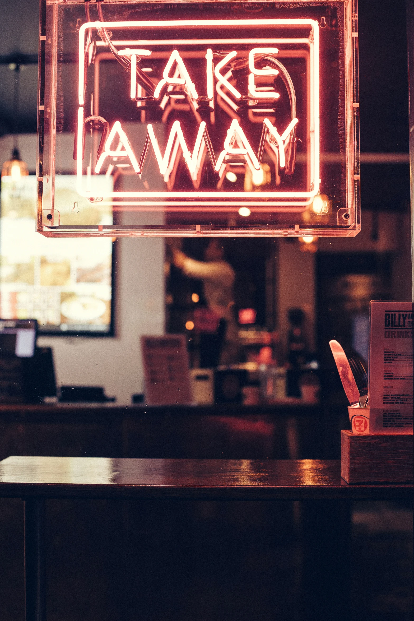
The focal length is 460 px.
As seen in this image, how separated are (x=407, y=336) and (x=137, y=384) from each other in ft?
8.84

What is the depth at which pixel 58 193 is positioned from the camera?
192 cm

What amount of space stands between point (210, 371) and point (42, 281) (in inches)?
74.9

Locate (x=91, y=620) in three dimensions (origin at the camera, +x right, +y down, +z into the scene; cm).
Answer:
(-55, 147, 219)

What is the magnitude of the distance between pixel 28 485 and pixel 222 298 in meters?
3.27

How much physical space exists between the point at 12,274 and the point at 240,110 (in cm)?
295

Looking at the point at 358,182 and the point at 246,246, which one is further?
the point at 246,246

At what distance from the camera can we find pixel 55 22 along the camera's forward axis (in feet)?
6.35

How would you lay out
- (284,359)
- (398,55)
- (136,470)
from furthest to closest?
(284,359), (398,55), (136,470)

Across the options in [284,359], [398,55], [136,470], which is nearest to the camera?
[136,470]

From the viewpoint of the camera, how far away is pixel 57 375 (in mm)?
3496

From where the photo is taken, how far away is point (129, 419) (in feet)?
8.27

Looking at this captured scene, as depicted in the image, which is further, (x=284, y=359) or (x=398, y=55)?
(x=284, y=359)

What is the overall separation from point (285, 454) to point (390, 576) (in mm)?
849

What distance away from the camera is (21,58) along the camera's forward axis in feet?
8.33

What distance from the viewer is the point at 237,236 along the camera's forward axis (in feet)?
6.49

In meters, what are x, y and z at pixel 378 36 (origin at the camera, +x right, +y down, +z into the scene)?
(0.81, -1.30, 2.20)

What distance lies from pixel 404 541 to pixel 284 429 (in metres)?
1.22

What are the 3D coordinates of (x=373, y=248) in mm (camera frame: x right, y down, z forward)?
(2179, -810, 6039)

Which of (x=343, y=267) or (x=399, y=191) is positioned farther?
(x=343, y=267)

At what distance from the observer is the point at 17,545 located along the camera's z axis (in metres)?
2.55

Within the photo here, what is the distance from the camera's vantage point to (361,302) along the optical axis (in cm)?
633

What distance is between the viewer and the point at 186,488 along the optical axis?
1.46 meters
